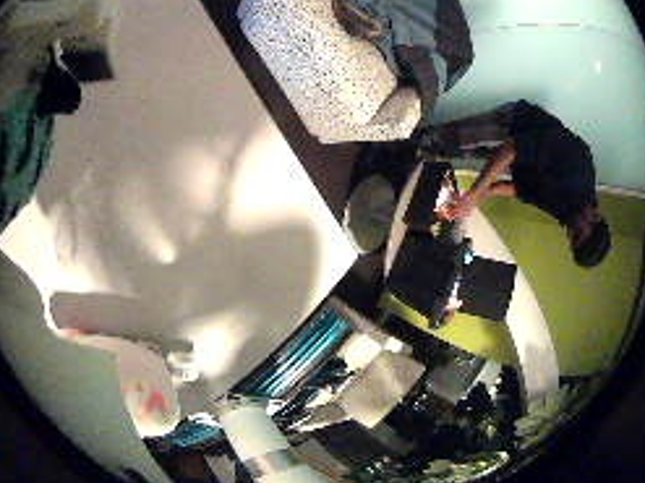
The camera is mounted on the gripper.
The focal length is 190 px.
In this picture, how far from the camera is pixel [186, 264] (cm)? Approximately 15.6 cm.
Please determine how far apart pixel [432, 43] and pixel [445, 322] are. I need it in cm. Approximately 135.7 cm.
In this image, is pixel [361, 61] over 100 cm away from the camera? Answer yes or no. No.
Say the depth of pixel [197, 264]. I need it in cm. Approximately 16.2 cm.
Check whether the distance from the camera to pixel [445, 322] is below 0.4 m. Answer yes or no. No.
